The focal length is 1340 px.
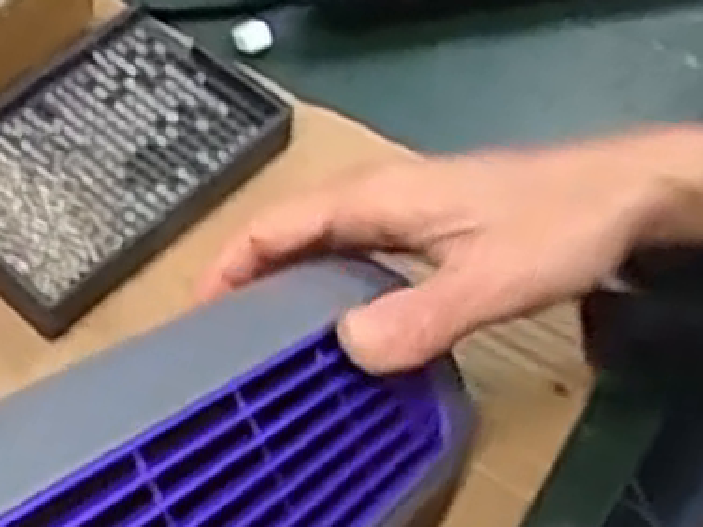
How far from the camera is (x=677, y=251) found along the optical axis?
17.85 inches

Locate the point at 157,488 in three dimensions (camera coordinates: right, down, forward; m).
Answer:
(-0.042, 0.049, 0.290)

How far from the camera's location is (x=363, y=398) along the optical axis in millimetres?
383

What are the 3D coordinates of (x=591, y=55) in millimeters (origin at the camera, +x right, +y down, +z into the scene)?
(105, -93, 620)

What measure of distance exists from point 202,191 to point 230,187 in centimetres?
1.4

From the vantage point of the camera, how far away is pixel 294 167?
0.55 meters

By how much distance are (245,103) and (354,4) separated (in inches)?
3.26

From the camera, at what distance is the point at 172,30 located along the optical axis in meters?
0.58

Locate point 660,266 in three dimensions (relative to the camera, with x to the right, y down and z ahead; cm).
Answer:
(9.7, 0.0, 45.8)

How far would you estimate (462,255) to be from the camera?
40.8 centimetres

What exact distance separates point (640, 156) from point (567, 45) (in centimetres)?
19.8

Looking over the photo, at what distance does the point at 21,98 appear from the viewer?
0.53 meters

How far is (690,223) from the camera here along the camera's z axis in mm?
442

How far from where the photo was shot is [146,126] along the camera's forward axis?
0.54m

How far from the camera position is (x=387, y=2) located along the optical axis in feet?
1.97

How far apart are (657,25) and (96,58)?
26.0cm

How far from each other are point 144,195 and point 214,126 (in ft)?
0.15
